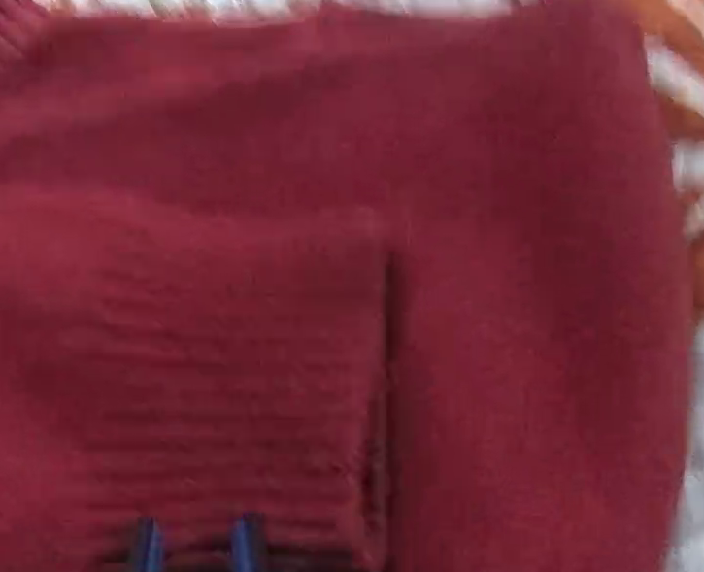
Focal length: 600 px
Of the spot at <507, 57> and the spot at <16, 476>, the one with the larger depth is the spot at <507, 57>.
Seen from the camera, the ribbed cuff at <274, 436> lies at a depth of 11 cm.
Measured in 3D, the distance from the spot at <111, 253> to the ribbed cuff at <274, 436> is 6 cm.
